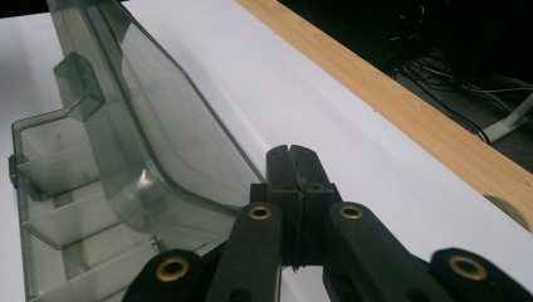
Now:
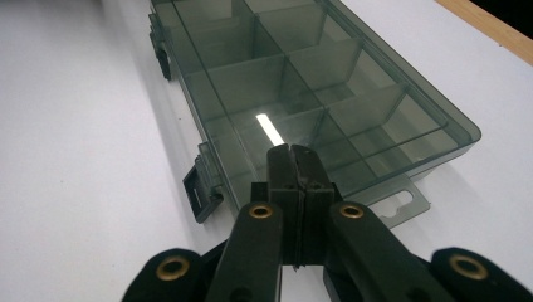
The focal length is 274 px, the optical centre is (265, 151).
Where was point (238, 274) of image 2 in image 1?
on the gripper
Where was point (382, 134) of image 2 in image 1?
hidden
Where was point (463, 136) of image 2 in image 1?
hidden
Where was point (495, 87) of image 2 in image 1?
[363, 158]
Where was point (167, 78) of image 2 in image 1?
[38, 199]
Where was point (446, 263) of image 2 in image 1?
on the gripper
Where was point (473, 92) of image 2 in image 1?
[342, 167]
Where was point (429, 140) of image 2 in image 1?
hidden
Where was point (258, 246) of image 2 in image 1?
on the gripper
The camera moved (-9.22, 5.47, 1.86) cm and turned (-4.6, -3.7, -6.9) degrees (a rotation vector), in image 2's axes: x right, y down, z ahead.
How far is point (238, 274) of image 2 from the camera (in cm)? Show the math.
Match in image 1: it moves with the camera, so can't triangulate
Depth ~ 5.2 cm
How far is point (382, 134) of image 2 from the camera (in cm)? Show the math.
Match in image 1: hidden, so can't triangulate
Depth ~ 19.3 cm
